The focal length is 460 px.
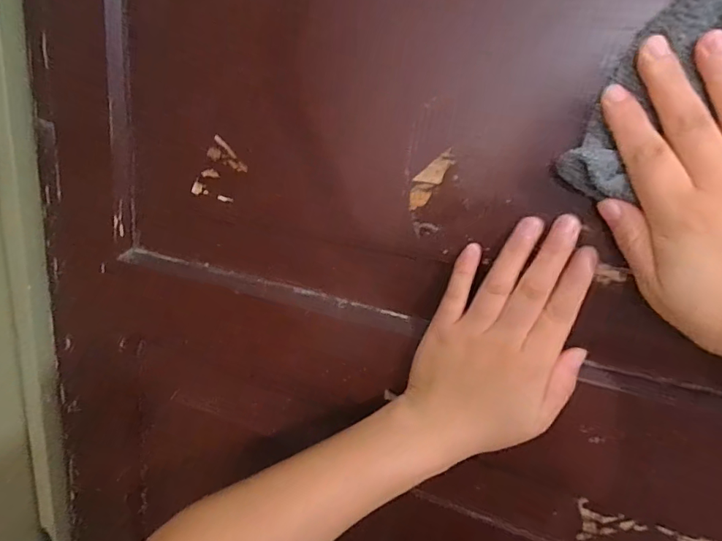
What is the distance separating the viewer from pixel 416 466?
11.89 inches

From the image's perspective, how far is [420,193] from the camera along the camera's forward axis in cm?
31.4

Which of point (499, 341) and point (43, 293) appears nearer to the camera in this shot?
point (499, 341)

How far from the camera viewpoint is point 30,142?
1.646ft

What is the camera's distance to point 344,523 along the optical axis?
29.6 cm

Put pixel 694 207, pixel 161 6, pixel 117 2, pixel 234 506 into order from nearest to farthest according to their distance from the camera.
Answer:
1. pixel 694 207
2. pixel 234 506
3. pixel 117 2
4. pixel 161 6

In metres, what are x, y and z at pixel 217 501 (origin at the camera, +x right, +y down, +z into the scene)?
(-0.093, 0.149, 0.289)

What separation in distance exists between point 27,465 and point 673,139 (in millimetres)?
807

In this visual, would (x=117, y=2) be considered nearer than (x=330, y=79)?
Yes

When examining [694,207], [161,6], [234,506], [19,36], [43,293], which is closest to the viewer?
[694,207]

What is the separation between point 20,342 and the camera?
0.56 m

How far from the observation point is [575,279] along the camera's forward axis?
0.938 ft

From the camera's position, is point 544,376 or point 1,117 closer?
point 544,376

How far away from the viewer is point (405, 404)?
0.32 metres

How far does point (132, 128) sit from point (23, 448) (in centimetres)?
50.7

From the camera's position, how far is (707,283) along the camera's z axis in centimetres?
23.6

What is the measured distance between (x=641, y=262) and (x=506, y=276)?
68 millimetres

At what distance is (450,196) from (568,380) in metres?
0.13

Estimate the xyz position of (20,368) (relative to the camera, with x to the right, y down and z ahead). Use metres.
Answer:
(-0.461, 0.133, 0.575)

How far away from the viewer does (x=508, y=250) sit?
0.962ft

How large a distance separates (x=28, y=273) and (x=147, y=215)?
24.3cm

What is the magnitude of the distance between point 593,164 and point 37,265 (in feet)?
1.94

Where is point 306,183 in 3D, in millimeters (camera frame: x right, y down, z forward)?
(-72, -112, 590)
